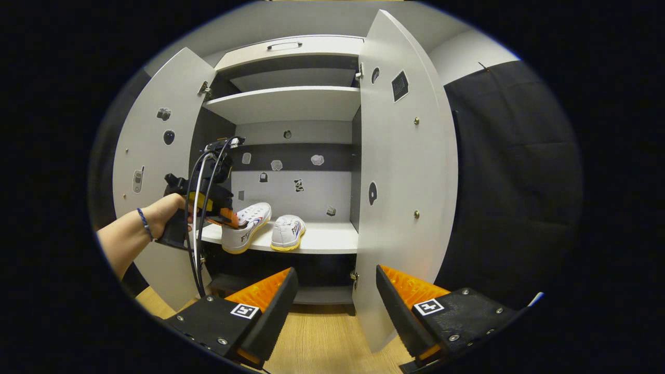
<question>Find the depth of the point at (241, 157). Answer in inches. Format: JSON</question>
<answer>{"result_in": 23.5}</answer>
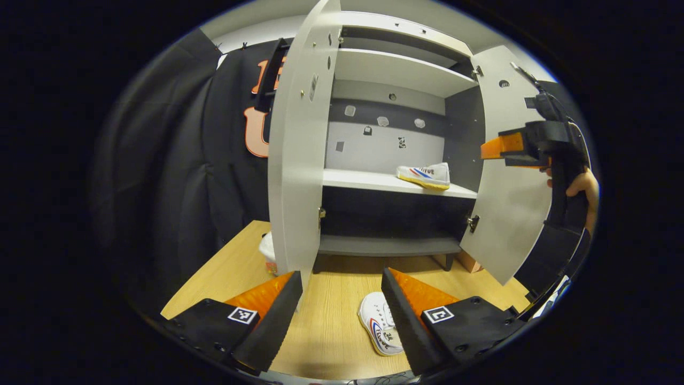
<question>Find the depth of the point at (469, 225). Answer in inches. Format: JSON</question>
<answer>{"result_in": 16.6}</answer>
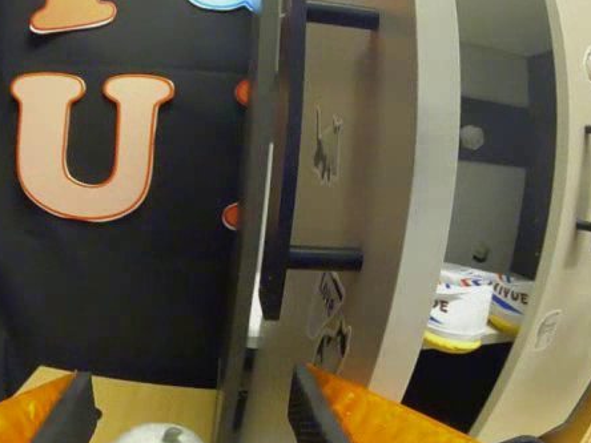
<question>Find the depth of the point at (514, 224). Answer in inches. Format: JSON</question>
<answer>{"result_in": 29.6}</answer>
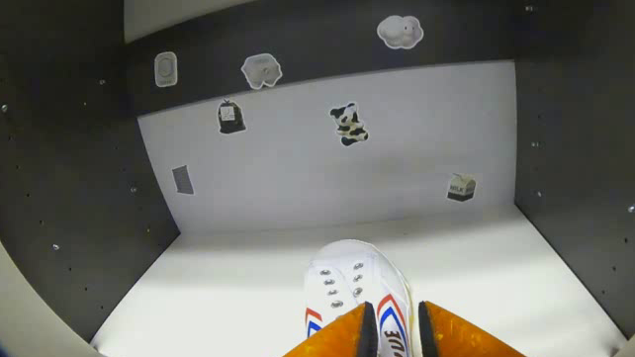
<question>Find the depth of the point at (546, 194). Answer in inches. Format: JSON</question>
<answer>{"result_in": 10.4}</answer>
